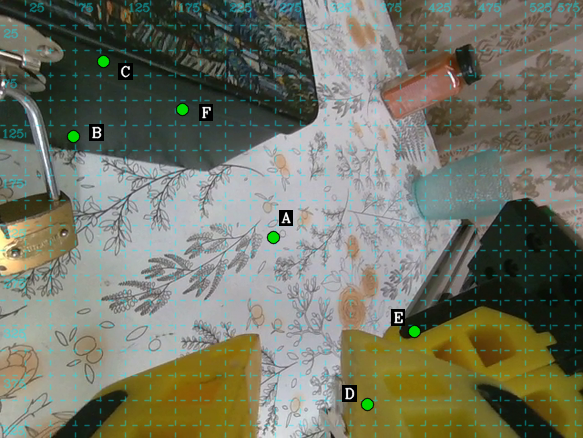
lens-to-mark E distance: 4.2 inches
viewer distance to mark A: 10.1 inches
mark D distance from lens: 2.4 inches
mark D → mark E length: 2.0 inches
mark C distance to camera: 4.2 inches
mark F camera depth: 5.6 inches
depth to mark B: 6.1 inches
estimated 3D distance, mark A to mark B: 5.5 inches
